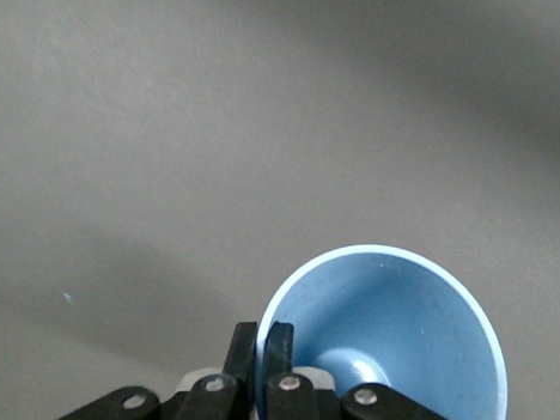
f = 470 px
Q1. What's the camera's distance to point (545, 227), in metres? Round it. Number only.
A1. 0.39

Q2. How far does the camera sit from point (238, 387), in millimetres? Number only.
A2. 123

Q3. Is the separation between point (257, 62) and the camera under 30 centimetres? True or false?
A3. false

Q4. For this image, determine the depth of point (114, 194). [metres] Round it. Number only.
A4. 0.37

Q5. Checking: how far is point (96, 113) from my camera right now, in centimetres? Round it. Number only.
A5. 38

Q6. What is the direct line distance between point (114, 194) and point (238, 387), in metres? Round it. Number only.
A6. 0.29

